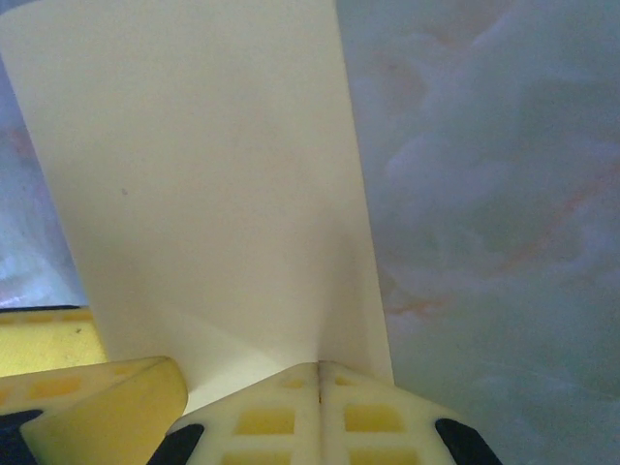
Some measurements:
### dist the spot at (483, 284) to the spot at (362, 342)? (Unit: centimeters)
about 3.0 centimeters

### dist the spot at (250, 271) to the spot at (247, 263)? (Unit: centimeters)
about 0.2 centimeters

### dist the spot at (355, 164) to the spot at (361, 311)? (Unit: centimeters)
about 3.1 centimeters

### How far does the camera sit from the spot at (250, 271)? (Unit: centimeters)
about 9.2 centimeters

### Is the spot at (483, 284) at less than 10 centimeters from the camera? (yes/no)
yes

